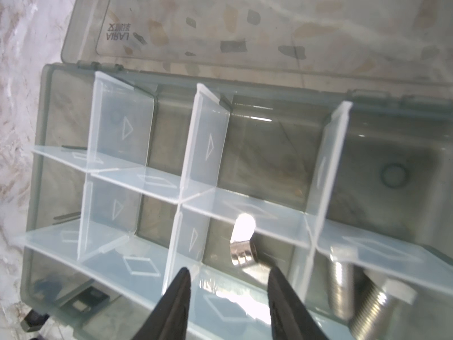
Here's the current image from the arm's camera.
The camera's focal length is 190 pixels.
how much to move the arm left or right and up or down so it lines up with the smoky lid at [226, 34]
0 centimetres to the left, 11 centimetres up
What distance lies between the silver wing nut at [243, 246] and the tips of the gripper?
5 centimetres
In gripper-forward terms, how far away is the smoky lid at [226, 34] from the tips?
12 centimetres
